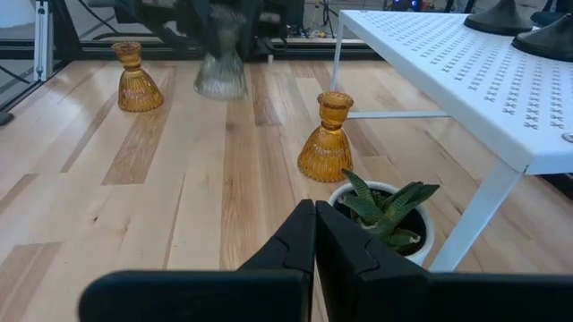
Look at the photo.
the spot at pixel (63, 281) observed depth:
0.23 m.
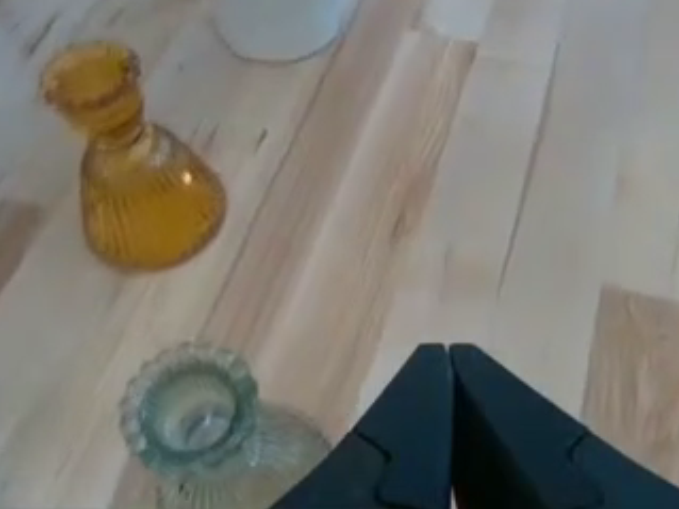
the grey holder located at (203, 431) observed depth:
0.21 m.
